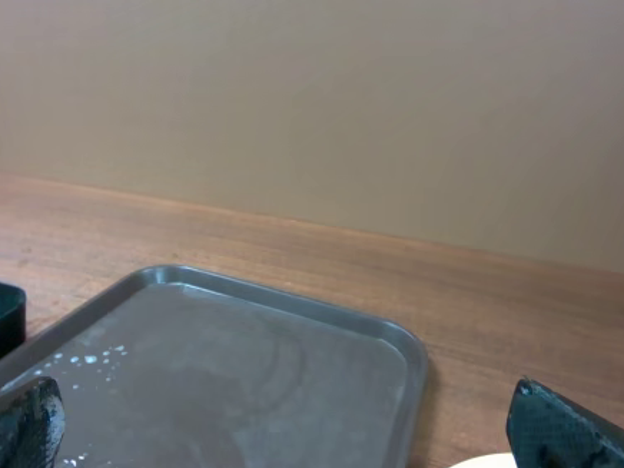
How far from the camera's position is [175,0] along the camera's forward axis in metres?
0.58

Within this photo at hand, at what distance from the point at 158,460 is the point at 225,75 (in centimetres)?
47.2

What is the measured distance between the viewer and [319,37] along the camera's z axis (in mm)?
555

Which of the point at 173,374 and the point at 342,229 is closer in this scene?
the point at 173,374

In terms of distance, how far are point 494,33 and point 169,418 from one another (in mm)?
492

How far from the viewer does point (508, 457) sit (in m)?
0.28

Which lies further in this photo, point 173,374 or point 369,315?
point 369,315

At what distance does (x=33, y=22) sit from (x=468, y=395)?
735mm

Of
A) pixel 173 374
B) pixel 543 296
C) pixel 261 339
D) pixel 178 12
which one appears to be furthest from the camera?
pixel 178 12

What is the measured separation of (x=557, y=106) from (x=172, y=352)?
1.556ft

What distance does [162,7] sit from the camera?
588 mm

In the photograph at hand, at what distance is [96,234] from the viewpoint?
577mm

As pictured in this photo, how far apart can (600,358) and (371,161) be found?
0.32 metres

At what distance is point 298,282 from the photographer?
505 mm

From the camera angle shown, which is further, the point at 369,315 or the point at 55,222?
the point at 55,222

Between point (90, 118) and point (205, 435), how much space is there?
1.817ft

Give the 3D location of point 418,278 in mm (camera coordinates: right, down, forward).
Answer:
(119, 50, 529)

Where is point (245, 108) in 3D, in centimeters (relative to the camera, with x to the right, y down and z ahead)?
(-8.9, -16.8, 61.4)

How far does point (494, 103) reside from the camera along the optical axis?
1.757ft

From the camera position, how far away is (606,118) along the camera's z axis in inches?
20.16

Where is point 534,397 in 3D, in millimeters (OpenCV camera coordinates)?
(41, 30, 89)

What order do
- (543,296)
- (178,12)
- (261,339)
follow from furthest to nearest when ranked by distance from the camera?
(178,12), (543,296), (261,339)

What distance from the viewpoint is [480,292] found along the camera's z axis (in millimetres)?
512
